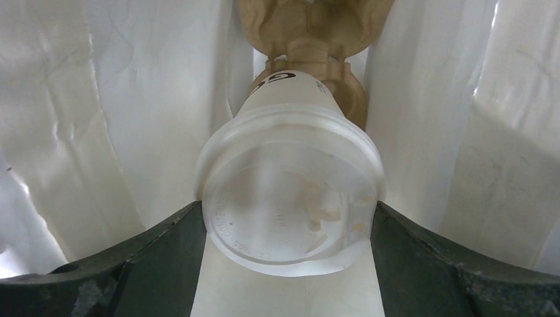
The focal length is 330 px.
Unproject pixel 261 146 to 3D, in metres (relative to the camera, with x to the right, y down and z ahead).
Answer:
(-0.007, -0.004, 0.125)

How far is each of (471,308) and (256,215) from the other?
87 millimetres

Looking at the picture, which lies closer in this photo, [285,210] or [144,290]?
[144,290]

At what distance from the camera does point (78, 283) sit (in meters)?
0.06

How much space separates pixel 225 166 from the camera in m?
0.13

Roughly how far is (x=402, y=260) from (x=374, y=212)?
3.7 cm

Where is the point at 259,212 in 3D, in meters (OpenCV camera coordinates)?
(-0.008, 0.022, 0.135)

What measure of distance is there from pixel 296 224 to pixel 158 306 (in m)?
0.06

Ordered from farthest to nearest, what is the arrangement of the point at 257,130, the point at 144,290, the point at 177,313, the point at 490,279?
the point at 257,130
the point at 177,313
the point at 144,290
the point at 490,279

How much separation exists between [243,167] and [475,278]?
86 mm

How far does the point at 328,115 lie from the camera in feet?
0.44

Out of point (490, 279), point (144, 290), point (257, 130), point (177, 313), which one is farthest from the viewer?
point (257, 130)

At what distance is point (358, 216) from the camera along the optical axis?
0.449 ft

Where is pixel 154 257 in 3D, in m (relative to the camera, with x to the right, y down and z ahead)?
(-0.035, 0.028, 0.092)

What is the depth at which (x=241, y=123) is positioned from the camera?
134 millimetres

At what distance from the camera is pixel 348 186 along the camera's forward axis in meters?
0.13

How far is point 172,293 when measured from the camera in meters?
0.10

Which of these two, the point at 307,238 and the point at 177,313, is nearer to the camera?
the point at 177,313

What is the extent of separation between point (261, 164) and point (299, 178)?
16 mm

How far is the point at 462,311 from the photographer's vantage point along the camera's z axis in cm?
6.7

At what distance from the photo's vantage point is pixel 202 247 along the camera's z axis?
5.49 inches

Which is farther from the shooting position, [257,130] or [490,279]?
[257,130]

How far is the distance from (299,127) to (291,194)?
2.7cm
